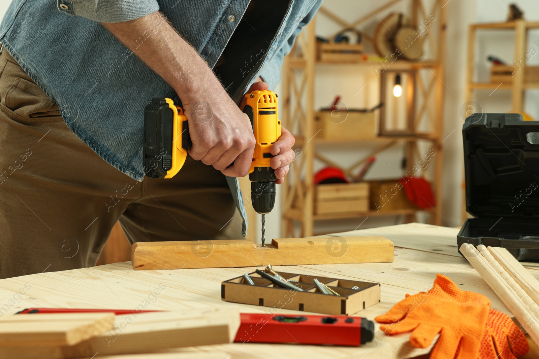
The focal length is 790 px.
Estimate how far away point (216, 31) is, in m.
1.206
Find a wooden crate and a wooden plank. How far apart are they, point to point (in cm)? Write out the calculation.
Wooden crate: at (304, 297), depth ≈ 96.4 cm
Wooden plank: at (261, 254), depth ≈ 119.2 cm
Gap across the image ≈ 6.4 cm
Depth gap = 119.2 − 96.4 = 22.8 cm
Total distance = √(gap across the image² + depth gap²) = √(6.4² + 22.8²) = 23.7 cm
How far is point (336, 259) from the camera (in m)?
1.200
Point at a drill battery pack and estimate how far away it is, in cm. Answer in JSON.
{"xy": [164, 139], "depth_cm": 112.5}
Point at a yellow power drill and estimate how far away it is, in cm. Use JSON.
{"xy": [179, 141], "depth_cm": 114.3}
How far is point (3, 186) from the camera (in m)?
1.266
